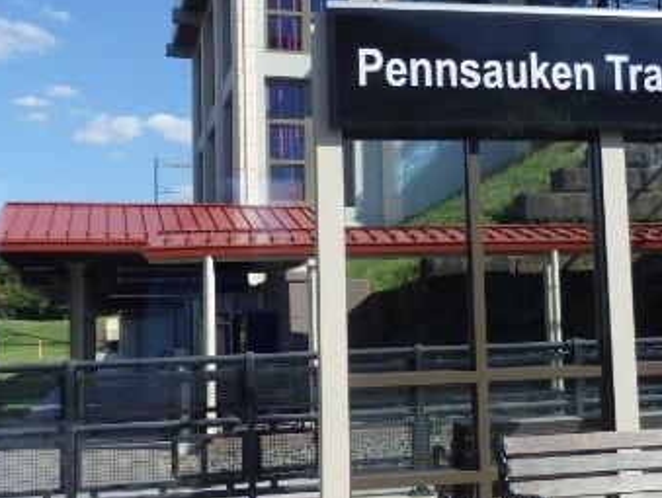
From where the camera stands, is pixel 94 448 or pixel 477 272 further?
pixel 94 448

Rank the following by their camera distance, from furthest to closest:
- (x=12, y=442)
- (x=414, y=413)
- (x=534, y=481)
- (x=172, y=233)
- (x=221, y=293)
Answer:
1. (x=221, y=293)
2. (x=172, y=233)
3. (x=12, y=442)
4. (x=414, y=413)
5. (x=534, y=481)

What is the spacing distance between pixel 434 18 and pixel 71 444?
16.8ft

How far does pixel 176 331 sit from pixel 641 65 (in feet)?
61.7

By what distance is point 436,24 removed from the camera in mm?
4784

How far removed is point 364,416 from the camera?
16.3 ft

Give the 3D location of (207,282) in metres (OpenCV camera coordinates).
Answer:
(-1.54, 0.42, 12.05)

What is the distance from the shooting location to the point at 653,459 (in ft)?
14.7

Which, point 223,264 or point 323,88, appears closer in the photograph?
point 323,88

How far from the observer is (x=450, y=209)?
507 cm

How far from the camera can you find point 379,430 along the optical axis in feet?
16.8

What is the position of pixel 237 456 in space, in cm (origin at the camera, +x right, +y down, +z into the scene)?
(-83, 184, 849)

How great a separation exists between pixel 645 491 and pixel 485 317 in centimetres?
121

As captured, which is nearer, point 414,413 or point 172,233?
point 414,413

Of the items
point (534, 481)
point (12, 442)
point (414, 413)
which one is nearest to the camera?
point (534, 481)

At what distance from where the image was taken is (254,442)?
846 centimetres

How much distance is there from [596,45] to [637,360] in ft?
5.75

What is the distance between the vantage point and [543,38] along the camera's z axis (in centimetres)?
483

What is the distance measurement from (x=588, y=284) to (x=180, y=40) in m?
29.0

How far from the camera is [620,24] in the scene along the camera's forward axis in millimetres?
4905

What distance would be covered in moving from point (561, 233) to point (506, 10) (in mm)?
1372

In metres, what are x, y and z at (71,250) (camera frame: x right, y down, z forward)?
(-3.43, 0.02, 12.80)

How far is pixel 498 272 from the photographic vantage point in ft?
17.7
